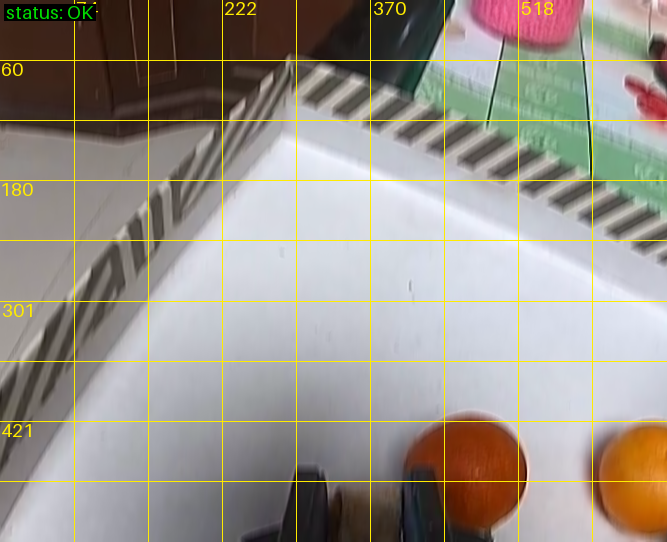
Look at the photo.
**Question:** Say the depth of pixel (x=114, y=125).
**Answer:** I'd estimate 1382 mm.

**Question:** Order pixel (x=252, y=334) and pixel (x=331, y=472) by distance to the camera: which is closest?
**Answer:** pixel (x=331, y=472)

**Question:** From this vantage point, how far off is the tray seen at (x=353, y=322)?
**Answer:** 181 mm, roughly.

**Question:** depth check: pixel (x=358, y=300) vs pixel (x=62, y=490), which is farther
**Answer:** The more distant is pixel (x=358, y=300).

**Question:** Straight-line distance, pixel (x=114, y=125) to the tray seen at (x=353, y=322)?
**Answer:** The distance is about 1385 mm.

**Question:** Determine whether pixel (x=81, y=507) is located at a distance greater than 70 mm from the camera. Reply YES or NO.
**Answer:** YES

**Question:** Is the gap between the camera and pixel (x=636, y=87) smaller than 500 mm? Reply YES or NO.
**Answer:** YES

